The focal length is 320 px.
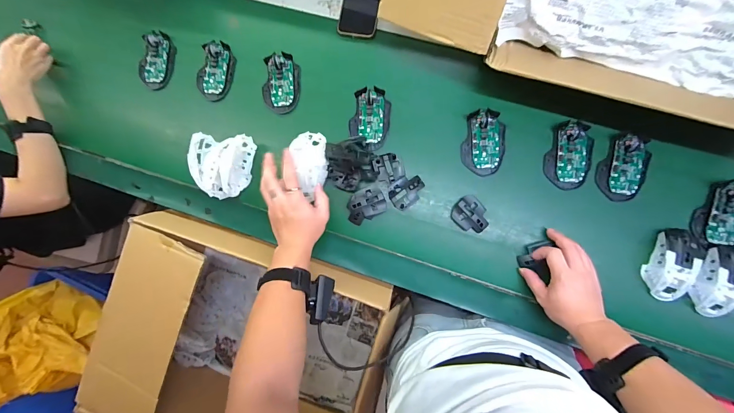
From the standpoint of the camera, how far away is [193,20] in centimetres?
65.7

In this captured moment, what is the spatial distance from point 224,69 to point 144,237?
1.156 feet

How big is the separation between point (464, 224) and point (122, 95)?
745 mm

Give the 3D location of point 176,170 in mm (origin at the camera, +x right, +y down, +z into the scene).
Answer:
(-380, -71, 647)

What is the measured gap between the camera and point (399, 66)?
61.1 cm

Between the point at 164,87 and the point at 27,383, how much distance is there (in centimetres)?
100.1

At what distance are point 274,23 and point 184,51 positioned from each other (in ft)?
0.633

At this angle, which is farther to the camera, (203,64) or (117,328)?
(203,64)

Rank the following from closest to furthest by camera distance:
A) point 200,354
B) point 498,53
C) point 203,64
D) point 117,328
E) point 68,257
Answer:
point 498,53 < point 117,328 < point 203,64 < point 200,354 < point 68,257

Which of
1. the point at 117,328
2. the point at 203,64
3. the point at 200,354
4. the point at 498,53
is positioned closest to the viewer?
the point at 498,53

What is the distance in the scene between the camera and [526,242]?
1.846 feet

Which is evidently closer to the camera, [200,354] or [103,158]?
[103,158]

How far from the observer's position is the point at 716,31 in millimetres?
435

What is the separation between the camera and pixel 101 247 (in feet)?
3.185

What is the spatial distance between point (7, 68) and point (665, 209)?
119.7 cm

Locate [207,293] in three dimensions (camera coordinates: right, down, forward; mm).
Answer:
(-395, 216, 802)

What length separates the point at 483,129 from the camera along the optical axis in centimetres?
57.1

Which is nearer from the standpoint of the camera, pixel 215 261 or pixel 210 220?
pixel 210 220

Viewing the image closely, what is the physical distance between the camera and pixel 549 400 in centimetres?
31.7

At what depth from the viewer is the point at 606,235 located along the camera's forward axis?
1.925 ft

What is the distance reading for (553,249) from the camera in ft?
1.663

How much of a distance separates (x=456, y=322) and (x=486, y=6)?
48.1cm

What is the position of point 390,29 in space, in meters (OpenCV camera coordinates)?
(0.045, -0.334, 0.611)
